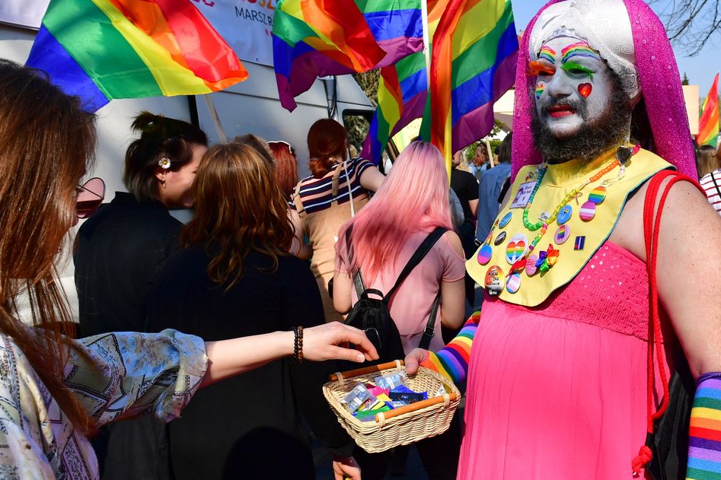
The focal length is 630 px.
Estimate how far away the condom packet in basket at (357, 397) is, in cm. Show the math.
Edge pixels: (346, 407), (367, 388)
True span ≈ 8.8 cm
Span in the image = √((367 - 346)² + (407 - 388)²) = 28 px
Depth = focal length × true span / span in the image = 630 × 8.8 / 28 = 198.0 cm
